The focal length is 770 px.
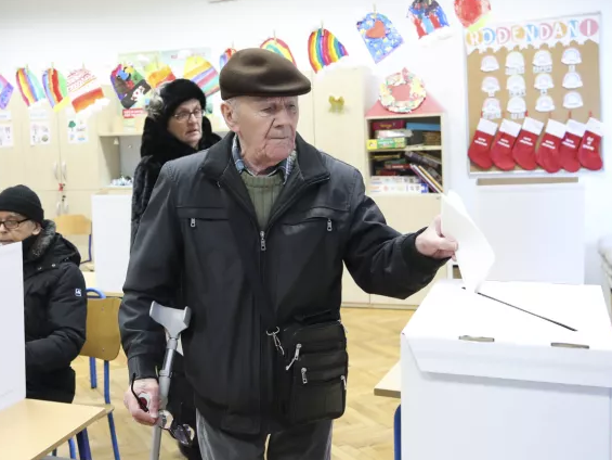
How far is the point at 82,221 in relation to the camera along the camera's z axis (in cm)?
663

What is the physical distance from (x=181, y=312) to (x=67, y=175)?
597cm

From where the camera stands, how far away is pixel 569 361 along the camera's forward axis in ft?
3.57

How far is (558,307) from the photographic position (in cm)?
131

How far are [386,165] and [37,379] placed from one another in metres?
4.46

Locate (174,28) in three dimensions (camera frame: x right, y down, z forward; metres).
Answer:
(-1.27, -1.95, 7.41)

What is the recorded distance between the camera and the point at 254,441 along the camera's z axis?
1.79 meters

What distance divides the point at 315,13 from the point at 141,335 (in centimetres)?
566

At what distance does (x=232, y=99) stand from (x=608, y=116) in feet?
17.5

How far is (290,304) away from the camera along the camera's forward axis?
1.75 meters

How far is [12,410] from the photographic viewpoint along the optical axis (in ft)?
7.25

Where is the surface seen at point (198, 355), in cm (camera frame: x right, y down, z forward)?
(-25, 29, 179)

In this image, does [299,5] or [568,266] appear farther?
[299,5]

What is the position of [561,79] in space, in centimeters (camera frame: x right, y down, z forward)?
(206, -122, 642)

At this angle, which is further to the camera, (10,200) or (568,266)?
(568,266)

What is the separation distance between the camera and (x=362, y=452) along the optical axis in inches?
140

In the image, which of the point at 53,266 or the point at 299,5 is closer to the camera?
the point at 53,266

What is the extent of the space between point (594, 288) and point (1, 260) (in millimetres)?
1556

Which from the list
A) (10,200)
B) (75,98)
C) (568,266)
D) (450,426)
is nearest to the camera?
(450,426)

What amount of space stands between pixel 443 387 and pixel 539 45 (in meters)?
5.78

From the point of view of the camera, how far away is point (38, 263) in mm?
2757

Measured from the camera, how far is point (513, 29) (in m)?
6.48

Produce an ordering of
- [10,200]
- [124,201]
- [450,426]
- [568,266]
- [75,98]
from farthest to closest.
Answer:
[75,98], [124,201], [568,266], [10,200], [450,426]
